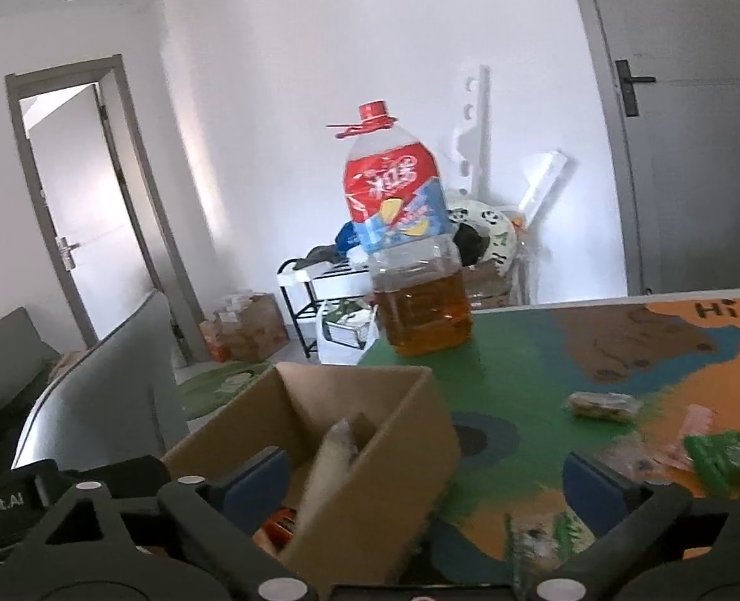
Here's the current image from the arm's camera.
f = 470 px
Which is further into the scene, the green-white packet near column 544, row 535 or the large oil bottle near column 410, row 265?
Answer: The large oil bottle is farther.
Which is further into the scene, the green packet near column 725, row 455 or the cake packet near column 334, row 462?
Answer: The cake packet is farther.
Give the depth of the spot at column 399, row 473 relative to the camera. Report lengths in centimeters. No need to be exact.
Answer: It's about 26 centimeters away.
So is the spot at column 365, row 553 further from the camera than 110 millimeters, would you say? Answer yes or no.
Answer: Yes
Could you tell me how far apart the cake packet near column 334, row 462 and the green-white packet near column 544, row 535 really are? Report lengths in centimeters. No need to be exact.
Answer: That's roughly 15 centimeters.
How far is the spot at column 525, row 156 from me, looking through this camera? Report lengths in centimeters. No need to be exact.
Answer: 180 centimeters, roughly.
